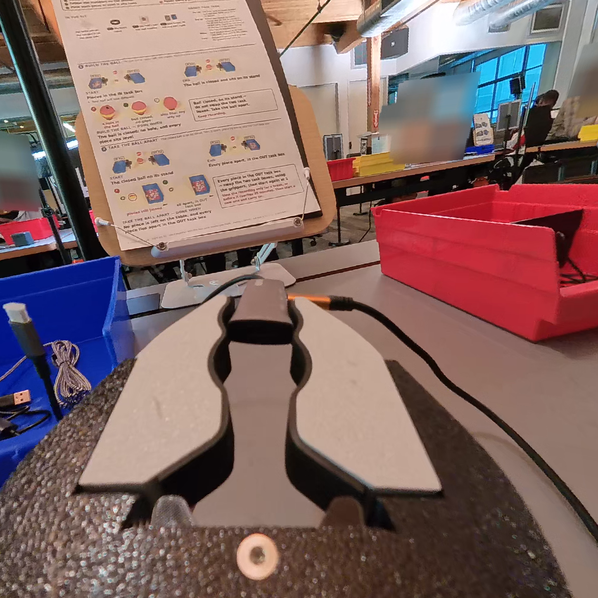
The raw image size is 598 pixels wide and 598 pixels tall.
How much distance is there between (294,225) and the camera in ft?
1.57

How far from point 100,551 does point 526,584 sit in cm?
6.4

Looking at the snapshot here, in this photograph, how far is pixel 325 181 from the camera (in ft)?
1.74

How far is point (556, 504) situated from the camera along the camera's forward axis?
0.581ft

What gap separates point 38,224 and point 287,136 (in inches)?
68.63

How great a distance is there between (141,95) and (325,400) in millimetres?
544

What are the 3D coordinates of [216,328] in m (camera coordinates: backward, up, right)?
(-0.102, -0.010, -0.027)

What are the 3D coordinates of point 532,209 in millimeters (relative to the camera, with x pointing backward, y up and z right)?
(-523, 121, 319)

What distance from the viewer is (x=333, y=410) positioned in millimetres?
77

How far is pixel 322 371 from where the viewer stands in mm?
89

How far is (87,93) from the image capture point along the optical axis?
44.4 centimetres

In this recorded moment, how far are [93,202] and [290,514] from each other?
1.440 feet

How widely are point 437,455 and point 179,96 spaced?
1.837 feet

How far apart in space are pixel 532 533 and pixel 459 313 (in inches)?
14.40

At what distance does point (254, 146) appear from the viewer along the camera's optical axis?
50.2cm

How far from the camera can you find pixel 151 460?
0.06 metres

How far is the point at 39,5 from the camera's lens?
341.8cm

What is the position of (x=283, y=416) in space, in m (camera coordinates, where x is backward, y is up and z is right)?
(-0.252, -0.093, -0.014)
